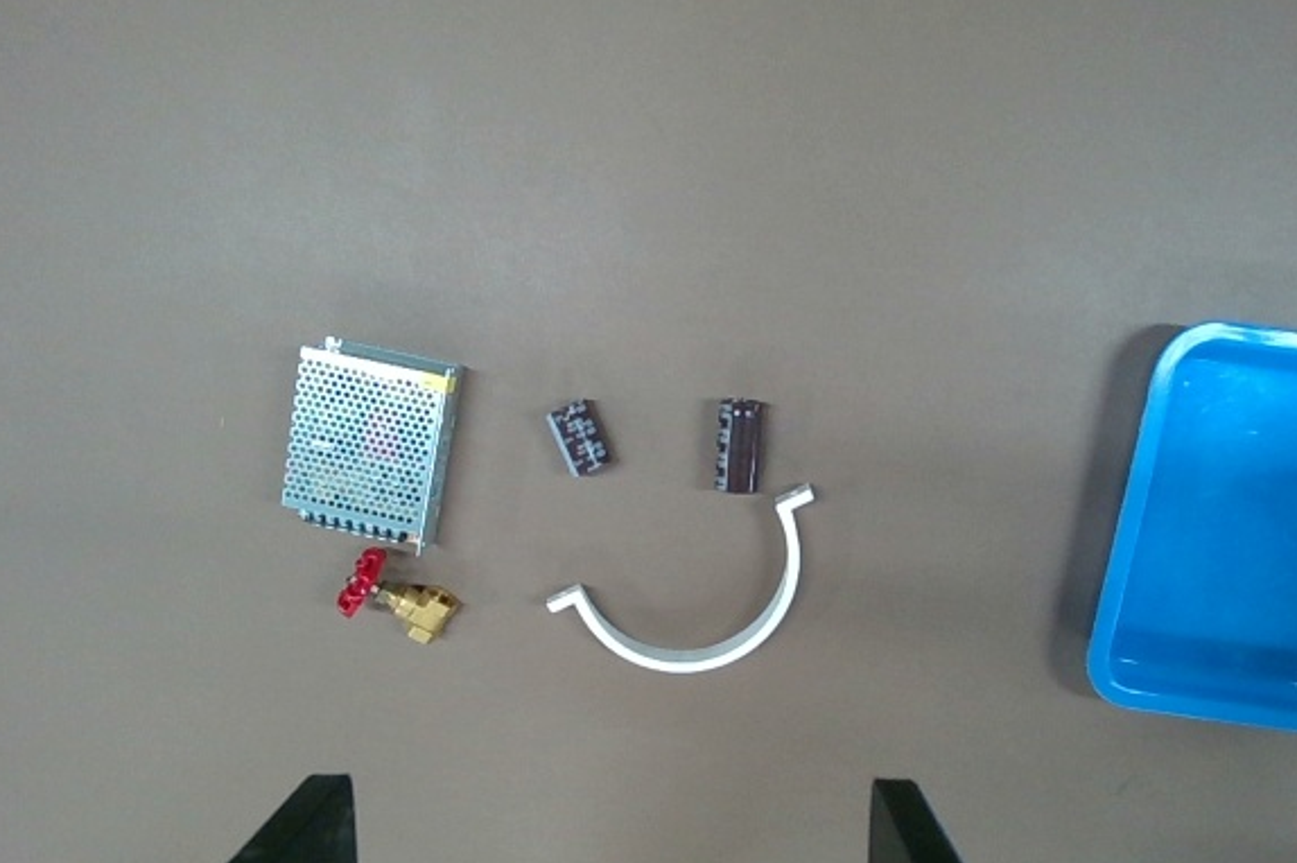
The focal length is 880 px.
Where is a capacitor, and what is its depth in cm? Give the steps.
Pixel: (740, 446)
Edge pixels: (738, 494), (742, 399)
Span in pixels = √((742 − 738)² + (494 − 399)²) = 95 px
Actual span ≈ 6.3 cm
Distance from the camera = focal length × actual span ÷ span in pixels = 880 × 6.3 ÷ 95 = 58.4 cm
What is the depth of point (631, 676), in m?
0.64
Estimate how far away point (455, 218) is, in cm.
58.8
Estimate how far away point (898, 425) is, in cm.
60.2
